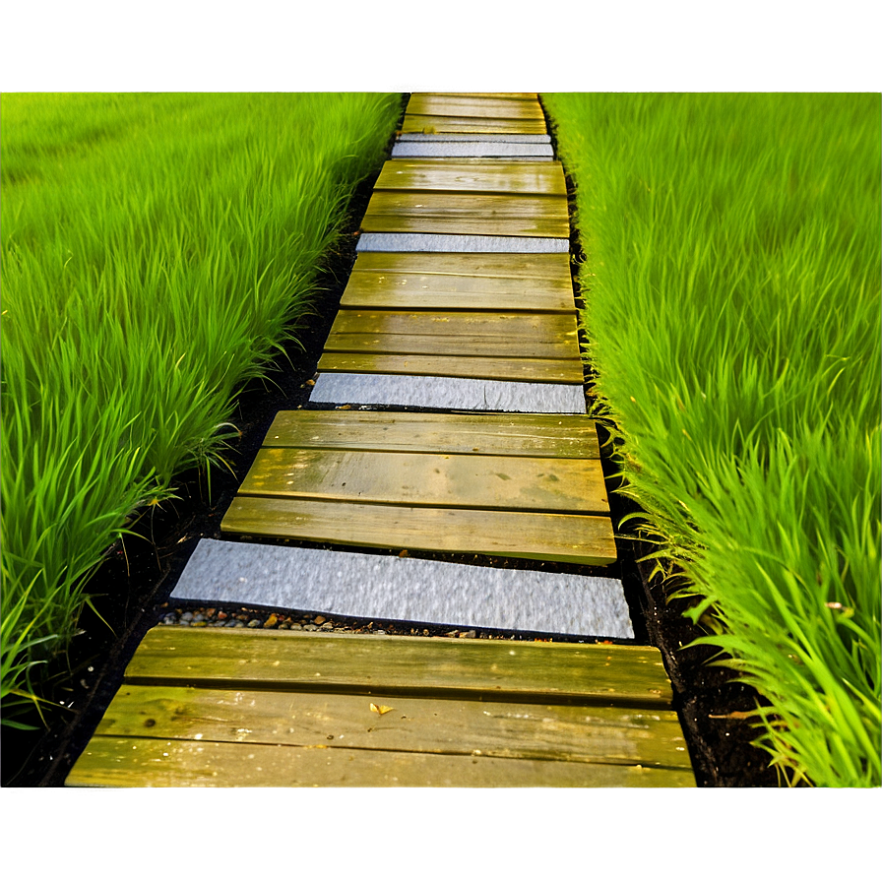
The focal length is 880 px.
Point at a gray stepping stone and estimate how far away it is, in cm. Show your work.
Position in the image: (404, 591)
Edge pixels: (187, 567), (624, 610)
Span in pixels = sqrt((624 - 187)^2 + (610 - 567)^2) = 439 px
Real span ≈ 80.0 cm
Distance from the camera = focal length * real span / span in pixels = 880 * 80.0 / 439 = 160.4 cm
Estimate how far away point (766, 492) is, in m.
1.347
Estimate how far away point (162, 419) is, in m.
1.678
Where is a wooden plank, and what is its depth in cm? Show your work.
Position in the image: (337, 771)
Edge pixels: (76, 766), (691, 776)
Span in pixels = sqrt((691 - 76)^2 + (776 - 766)^2) = 615 px
Real span ≈ 90.2 cm
Distance from the camera = focal length * real span / span in pixels = 880 * 90.2 / 615 = 129.1 cm
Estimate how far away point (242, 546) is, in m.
1.693
